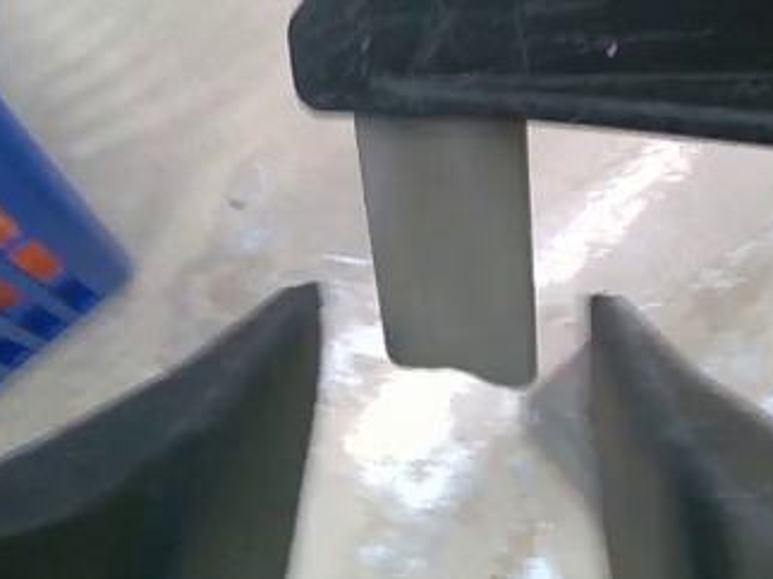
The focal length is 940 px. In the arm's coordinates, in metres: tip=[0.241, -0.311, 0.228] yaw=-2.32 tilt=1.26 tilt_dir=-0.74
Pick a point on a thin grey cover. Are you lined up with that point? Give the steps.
Thin grey cover: at (448, 238)
Where the gripper would land, going straight down: (451, 314)
Offset right in the image ≈ 0.000 m
Offset up in the image ≈ 0.003 m
Image right, in the arm's axes = (cos(yaw), sin(yaw)) = (cos(-2.32), sin(-2.32)) = (-0.681, -0.732)
Image up, in the arm's axes = (-sin(yaw), cos(yaw)) = (0.732, -0.681)
Move = offset right × image right + offset up × image up = 0.000 × (-0.681, -0.732) + 0.003 × (0.732, -0.681) = (0.002, -0.002) m
Goal = tip + move = (0.241, -0.311) + (0.002, -0.002) = (0.243, -0.313) m
Distance to move = √(0.002² + (-0.002)²) = 0.003 m
Lined up (within 0.02 m)? 0.003 < 0.02, so yes
